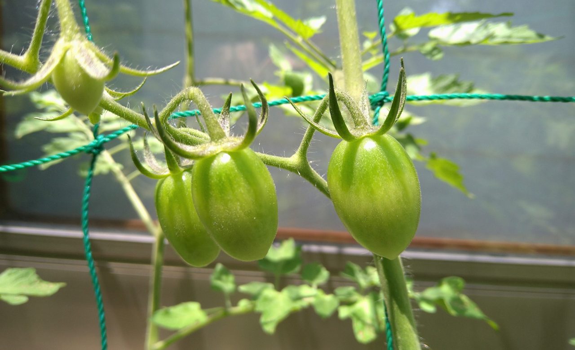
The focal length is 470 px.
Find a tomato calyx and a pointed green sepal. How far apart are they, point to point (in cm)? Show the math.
Tomato calyx: at (355, 112), depth ≈ 13.2 cm
Pointed green sepal: at (338, 114), depth ≈ 11.9 cm
Offset in the image plane ≈ 0.7 cm
Depth offset = 13.2 − 11.9 = 1.3 cm
Distance = √(offset in the image plane² + depth offset²) = √(0.7² + 1.3²) = 1.5 cm
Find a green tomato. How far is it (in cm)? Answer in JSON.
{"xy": [375, 193], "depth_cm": 12.3}
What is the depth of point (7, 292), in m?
0.195
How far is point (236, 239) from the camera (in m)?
0.121
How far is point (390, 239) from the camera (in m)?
0.126
